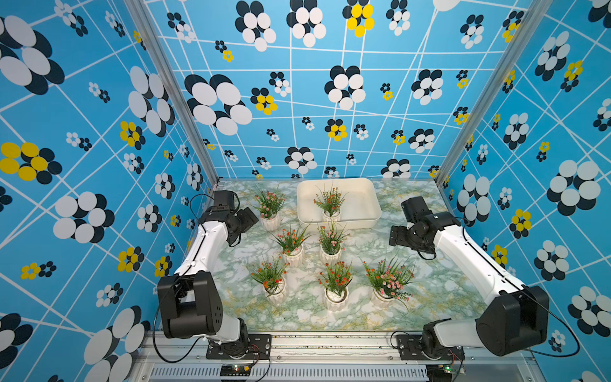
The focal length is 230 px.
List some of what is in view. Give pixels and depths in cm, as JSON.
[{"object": "front left potted gypsophila", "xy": [271, 275], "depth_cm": 78.8}, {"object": "middle centre potted gypsophila", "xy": [331, 238], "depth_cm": 86.2}, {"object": "front right pink potted gypsophila", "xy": [390, 281], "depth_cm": 73.4}, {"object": "middle left potted gypsophila", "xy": [291, 241], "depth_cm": 84.9}, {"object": "front centre potted gypsophila", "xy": [336, 279], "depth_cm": 74.0}]
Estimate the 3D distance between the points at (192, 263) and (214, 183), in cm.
86.3
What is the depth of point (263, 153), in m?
1.147
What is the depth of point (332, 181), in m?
0.968
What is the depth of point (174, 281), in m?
0.434
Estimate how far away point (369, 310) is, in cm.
82.7
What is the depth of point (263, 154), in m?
1.149
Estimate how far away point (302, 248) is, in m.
0.892
